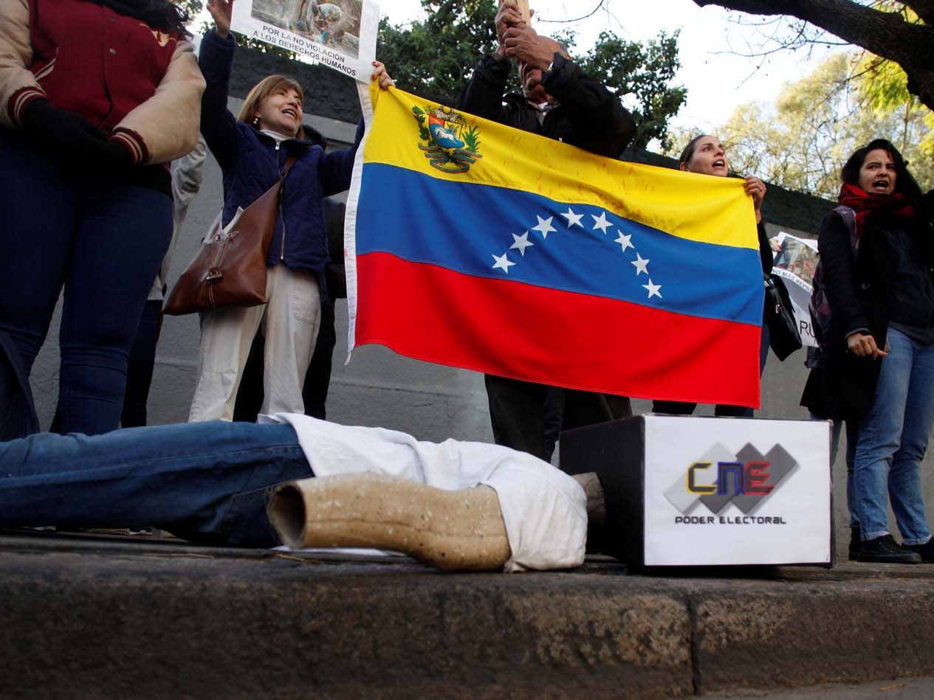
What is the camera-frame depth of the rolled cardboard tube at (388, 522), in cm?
146.3
